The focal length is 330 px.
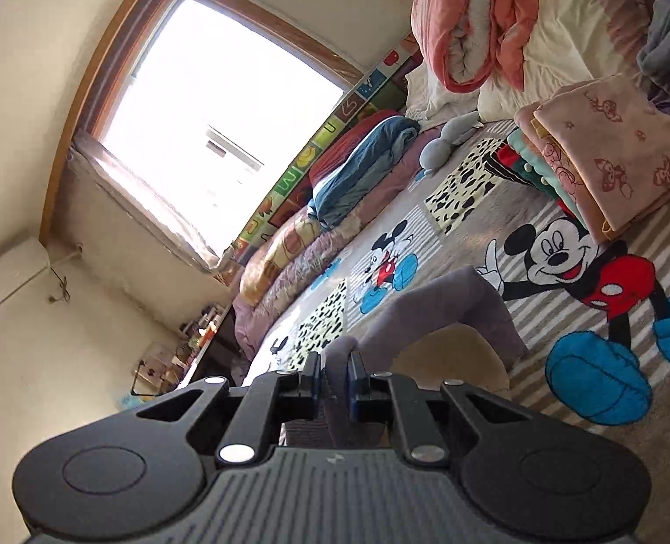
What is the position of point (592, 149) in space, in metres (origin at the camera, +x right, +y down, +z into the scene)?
(0.278, -0.136, 0.253)

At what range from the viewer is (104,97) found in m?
1.531

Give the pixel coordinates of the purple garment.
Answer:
[447,302]

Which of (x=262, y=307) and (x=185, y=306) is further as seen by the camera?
(x=185, y=306)

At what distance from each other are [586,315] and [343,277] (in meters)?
0.835

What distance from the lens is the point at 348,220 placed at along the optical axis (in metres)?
1.290

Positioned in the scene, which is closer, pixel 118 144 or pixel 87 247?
pixel 118 144

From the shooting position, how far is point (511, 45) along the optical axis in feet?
1.603

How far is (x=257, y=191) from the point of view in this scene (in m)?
1.863

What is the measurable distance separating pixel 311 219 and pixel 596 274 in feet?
4.072

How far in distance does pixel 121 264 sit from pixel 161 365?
818 millimetres

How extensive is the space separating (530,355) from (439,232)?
0.415 metres

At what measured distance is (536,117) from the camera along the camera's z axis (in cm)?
30.2

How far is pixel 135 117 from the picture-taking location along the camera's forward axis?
168.2 centimetres

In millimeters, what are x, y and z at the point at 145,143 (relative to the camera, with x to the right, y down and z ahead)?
(-1232, -848, 1755)

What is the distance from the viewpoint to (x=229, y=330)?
7.327 ft

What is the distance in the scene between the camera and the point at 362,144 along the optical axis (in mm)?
1277

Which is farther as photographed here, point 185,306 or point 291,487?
point 185,306
